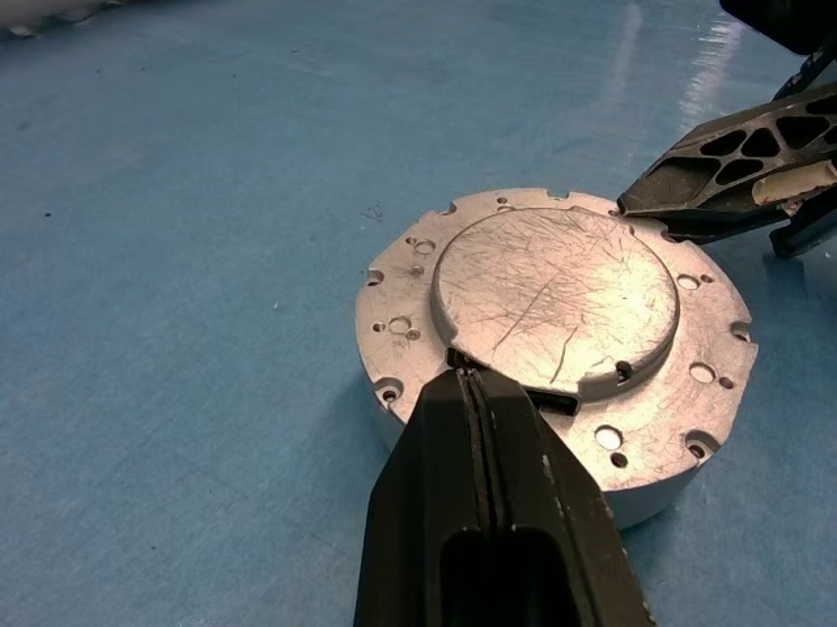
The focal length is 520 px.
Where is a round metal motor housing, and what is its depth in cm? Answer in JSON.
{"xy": [565, 294], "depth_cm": 11.6}
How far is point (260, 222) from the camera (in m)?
0.223
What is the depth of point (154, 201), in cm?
23.4
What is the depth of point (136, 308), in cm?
18.4
